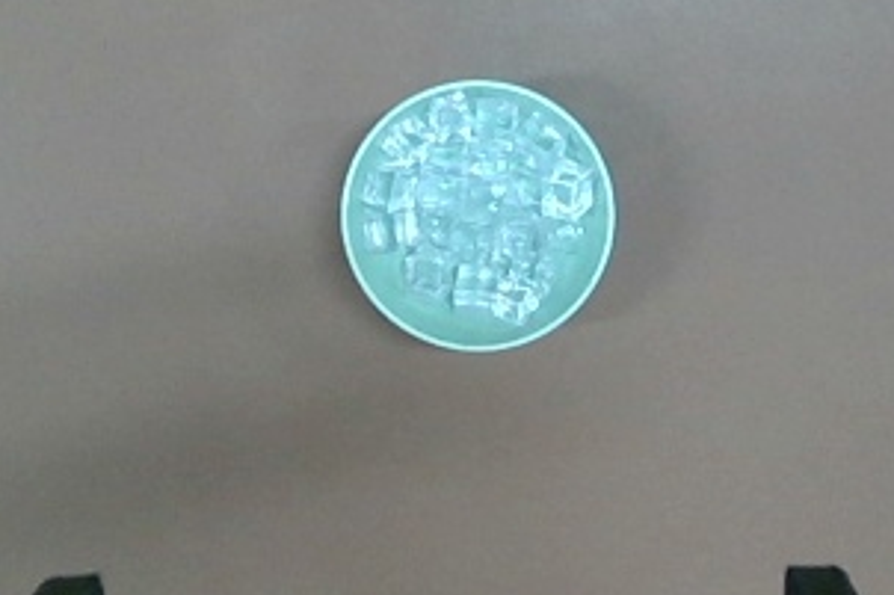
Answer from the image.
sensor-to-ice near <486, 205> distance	584 mm.
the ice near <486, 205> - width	112 mm.
